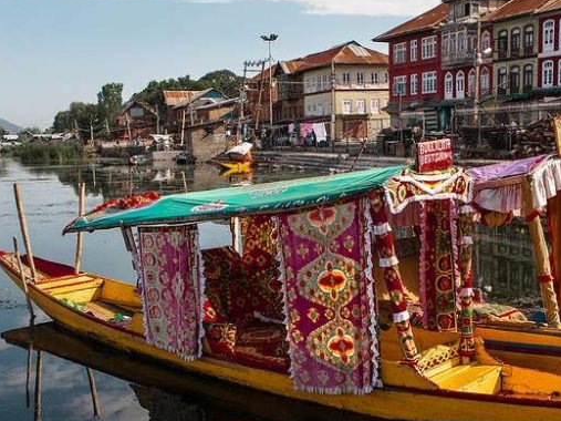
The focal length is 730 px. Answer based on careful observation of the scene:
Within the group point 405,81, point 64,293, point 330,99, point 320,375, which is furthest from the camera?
point 330,99

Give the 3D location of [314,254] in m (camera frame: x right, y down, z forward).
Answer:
(0.34, 0.43, 7.27)

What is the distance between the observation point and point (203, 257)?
31.8 ft

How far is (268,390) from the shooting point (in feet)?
27.7

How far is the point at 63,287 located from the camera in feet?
41.8

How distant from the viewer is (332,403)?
785cm

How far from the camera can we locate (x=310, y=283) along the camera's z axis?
7.31 m

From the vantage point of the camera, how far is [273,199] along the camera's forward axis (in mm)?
7626

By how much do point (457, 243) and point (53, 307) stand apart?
684 centimetres

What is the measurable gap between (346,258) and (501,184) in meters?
2.31

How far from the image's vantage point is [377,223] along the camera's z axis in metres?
6.97

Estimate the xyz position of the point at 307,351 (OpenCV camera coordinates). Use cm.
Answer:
(28, 145, 750)

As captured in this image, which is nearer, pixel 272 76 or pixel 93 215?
pixel 93 215

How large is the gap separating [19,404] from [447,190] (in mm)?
6067

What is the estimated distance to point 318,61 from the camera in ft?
202

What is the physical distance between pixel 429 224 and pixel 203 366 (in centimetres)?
328

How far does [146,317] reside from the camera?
31.6 feet

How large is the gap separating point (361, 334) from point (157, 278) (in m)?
3.11

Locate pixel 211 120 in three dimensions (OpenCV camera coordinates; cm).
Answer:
(-639, -846, 6970)

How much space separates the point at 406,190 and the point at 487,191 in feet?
6.11

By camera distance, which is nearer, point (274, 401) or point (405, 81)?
point (274, 401)

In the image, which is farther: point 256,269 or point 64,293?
point 64,293

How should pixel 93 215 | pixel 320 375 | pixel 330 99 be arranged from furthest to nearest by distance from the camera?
1. pixel 330 99
2. pixel 93 215
3. pixel 320 375
